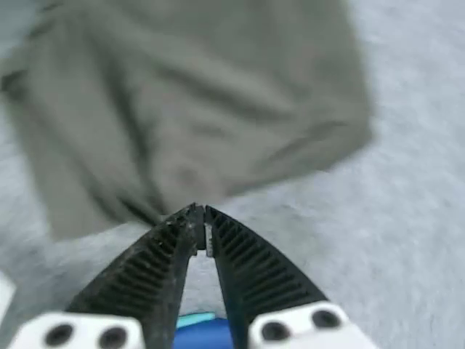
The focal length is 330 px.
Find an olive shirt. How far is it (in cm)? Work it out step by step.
Location: (197, 109)
Opposite edges: (15, 128), (359, 55)
Size in pixels = √((359 − 15)² + (128 − 55)²) = 352 px
True size ≈ 21.2 cm
Depth = focal length × true size / size in pixels = 330 × 21.2 / 352 = 19.9 cm
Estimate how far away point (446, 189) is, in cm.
28.3
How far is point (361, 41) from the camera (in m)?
0.22
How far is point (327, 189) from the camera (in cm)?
24.6
